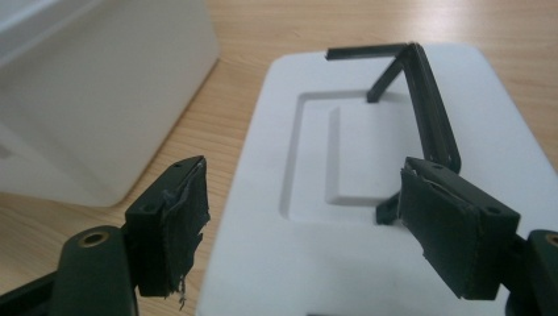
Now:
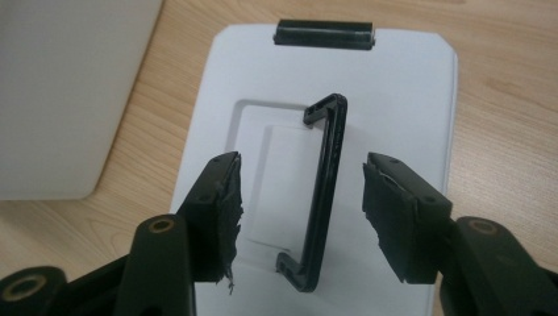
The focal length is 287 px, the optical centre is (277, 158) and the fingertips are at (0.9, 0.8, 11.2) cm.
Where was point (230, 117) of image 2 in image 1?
[295, 106]
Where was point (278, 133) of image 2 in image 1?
[345, 111]
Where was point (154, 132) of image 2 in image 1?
[202, 144]
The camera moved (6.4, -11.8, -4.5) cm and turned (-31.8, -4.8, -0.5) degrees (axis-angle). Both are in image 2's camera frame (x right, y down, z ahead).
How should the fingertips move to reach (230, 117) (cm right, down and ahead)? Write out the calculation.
In image 1: (295, 106)
Lens distortion: small
Corrected for the turn = (295, 106) rotated by (31.8, 4.8, 0.5) degrees = (331, -103)
Disparity in y = -103 - 117 = -220 px
Pixels from centre = -103 - 158 = -261 px
Depth = (focal length × move down - pixels from centre × move ahead) / disparity = (287 × (-11.8) - (-261) × (-4.5)) / (-220) = (-3386.6 - 1174.5) / (-220) = -4561.1 / (-220) = 20.7 cm
Right of the camera = (x - centre x) × depth / focal length = (230 - 277) × 20.7 / 287 = -3.4 cm
Down from the camera = (y - centre y) × depth / focal length = (117 - 158) × 20.7 / 287 = -3.0 cm
Offset = (right, down, depth) - fingertips = (-3.4, -3.0, 20.7) - (0.9, 0.8, 11.2) = (-4.3, -3.8, 9.5) cm
Between the fingers? no
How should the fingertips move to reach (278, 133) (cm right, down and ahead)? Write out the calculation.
In image 1: (345, 111)
Lens distortion: small
Corrected for the turn = (345, 111) rotated by (31.8, 4.8, 0.5) degrees = (399, -96)
Disparity in y = -96 - 133 = -229 px
Pixels from centre = -96 - 158 = -254 px
Depth = (focal length × move down - pixels from centre × move ahead) / disparity = (287 × (-11.8) - (-254) × (-4.5)) / (-229) = (-3386.6 - 1143) / (-229) = -4529.6 / (-229) = 19.8 cm
Right of the camera = (x - centre x) × depth / focal length = (278 - 277) × 19.8 / 287 = 0.1 cm
Down from the camera = (y - centre y) × depth / focal length = (133 - 158) × 19.8 / 287 = -1.7 cm
Offset = (right, down, depth) - fingertips = (0.1, -1.7, 19.8) - (0.9, 0.8, 11.2) = (-0.8, -2.5, 8.6) cm
Between the fingers? no
